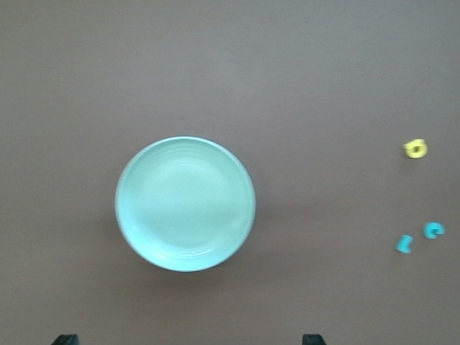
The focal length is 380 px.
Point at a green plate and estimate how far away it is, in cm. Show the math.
Position in the image: (185, 205)
Edge pixels: (114, 204), (255, 204)
Apparent span = 255 - 114 = 141 px
Real span ~ 20.3 cm
Distance from the camera = focal length * real span / apparent span = 380 * 20.3 / 141 = 54.7 cm
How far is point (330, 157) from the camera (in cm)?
56.2
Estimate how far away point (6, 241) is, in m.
0.576
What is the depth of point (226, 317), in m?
0.601
